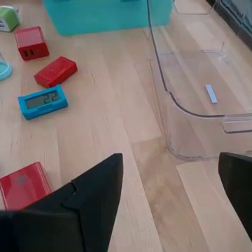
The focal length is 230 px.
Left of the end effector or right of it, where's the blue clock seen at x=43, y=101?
left

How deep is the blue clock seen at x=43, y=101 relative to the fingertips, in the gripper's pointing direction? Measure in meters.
0.228 m

